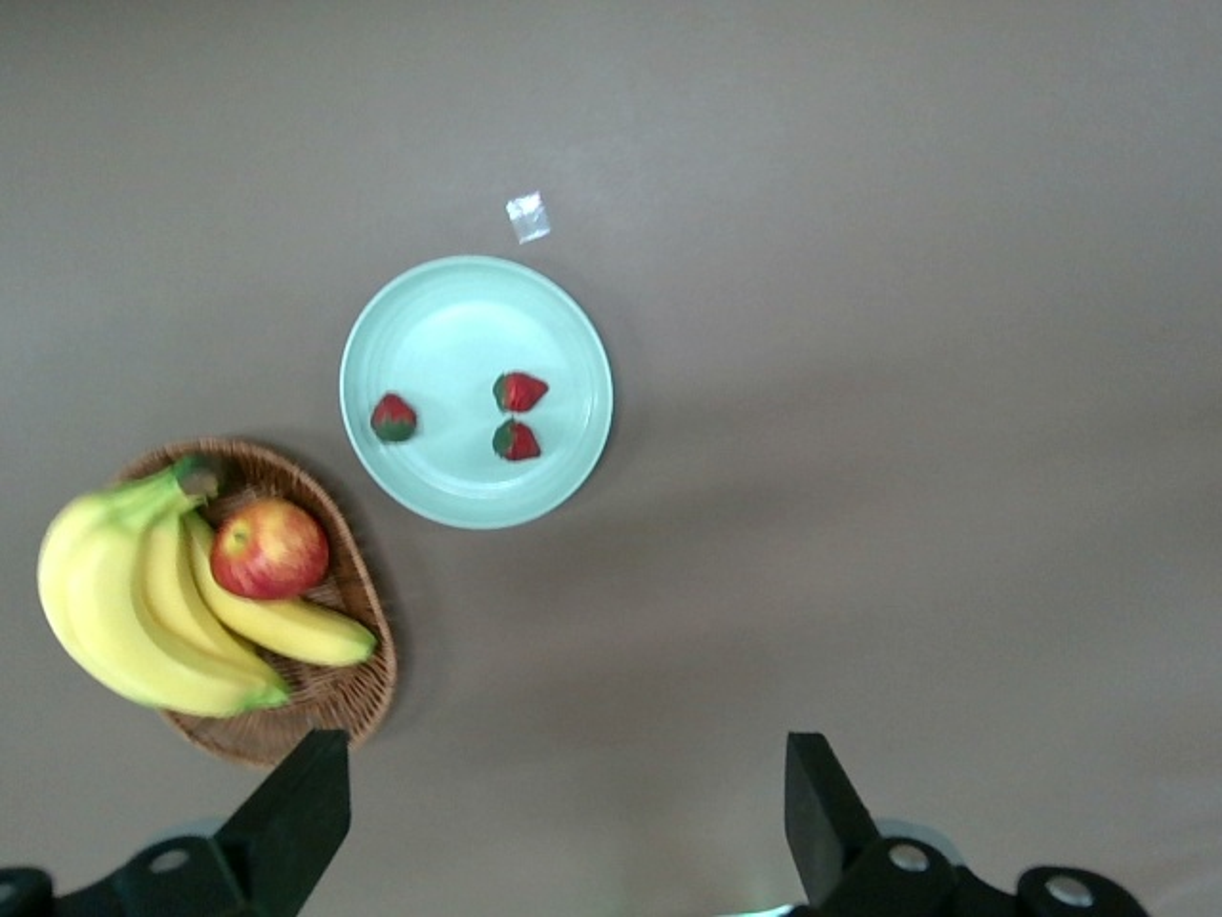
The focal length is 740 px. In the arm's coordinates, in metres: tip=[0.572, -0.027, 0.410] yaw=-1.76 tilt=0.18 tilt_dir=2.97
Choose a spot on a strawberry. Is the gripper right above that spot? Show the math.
Strawberry: pixel (516, 390)
Spot straight below the gripper: (599, 407)
Error right in the picture ≈ -0.059 m
Error up in the picture ≈ 0.015 m
Picture right, in the arm's axes = (cos(yaw), sin(yaw)) = (cos(-1.76), sin(-1.76)) = (-0.188, -0.982)
Picture up, in the arm's axes = (-sin(yaw), cos(yaw)) = (0.982, -0.188)
Move = error right × picture right + error up × picture up = -0.059 × (-0.188, -0.982) + 0.015 × (0.982, -0.188) = (0.026, 0.055) m
Goal = tip + move = (0.572, -0.027) + (0.026, 0.055) = (0.598, 0.028) m
Length of the move = √(0.026² + 0.055²) = 0.061 m
Lined up (within 0.02 m)? 0.061 ≥ 0.02, so no
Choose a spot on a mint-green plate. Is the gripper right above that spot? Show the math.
Mint-green plate: pixel (455, 323)
Spot straight below the gripper: (599, 407)
Error right in the picture ≈ -0.105 m
Error up in the picture ≈ 0.062 m
Picture right, in the arm's axes = (cos(yaw), sin(yaw)) = (cos(-1.76), sin(-1.76)) = (-0.188, -0.982)
Picture up, in the arm's axes = (-sin(yaw), cos(yaw)) = (0.982, -0.188)
Move = error right × picture right + error up × picture up = -0.105 × (-0.188, -0.982) + 0.062 × (0.982, -0.188) = (0.081, 0.091) m
Goal = tip + move = (0.572, -0.027) + (0.081, 0.091) = (0.653, 0.064) m
Length of the move = √(0.081² + 0.091²) = 0.122 m
Lined up (within 0.02 m)? 0.122 ≥ 0.02, so no
